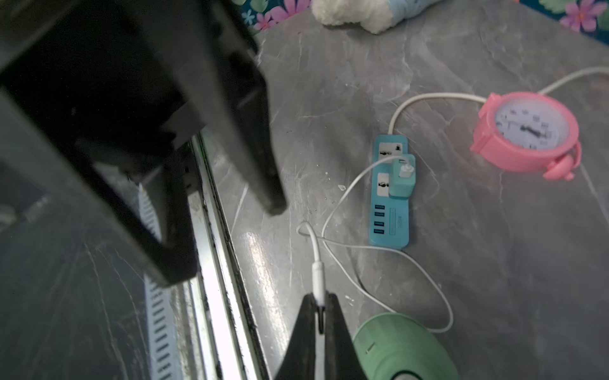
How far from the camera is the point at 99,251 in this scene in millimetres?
356

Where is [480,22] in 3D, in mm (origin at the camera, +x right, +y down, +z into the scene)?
(358, -330, 460)

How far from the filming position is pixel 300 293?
0.288 m

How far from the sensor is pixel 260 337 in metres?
0.274

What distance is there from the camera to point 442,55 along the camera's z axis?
434 mm

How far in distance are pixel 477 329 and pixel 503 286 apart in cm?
6.0

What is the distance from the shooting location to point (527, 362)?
226 millimetres

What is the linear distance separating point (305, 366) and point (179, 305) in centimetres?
32.7

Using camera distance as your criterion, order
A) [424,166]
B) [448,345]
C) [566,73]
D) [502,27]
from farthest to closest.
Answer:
[502,27] → [566,73] → [424,166] → [448,345]

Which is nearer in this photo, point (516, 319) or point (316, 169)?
point (516, 319)

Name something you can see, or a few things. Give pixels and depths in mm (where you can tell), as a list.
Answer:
- white cable (345, 193)
- teal plug adapter (402, 177): 272 mm
- teal power strip (390, 211): 289 mm

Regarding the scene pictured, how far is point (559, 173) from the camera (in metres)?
0.273

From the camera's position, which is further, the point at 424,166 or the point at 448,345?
the point at 424,166

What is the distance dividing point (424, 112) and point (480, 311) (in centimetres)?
29.2

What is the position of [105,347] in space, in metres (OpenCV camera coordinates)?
(-0.286, 0.207, 0.291)

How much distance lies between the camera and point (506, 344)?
0.234 metres

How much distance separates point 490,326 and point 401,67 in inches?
16.73

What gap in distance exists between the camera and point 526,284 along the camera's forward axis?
0.255 metres
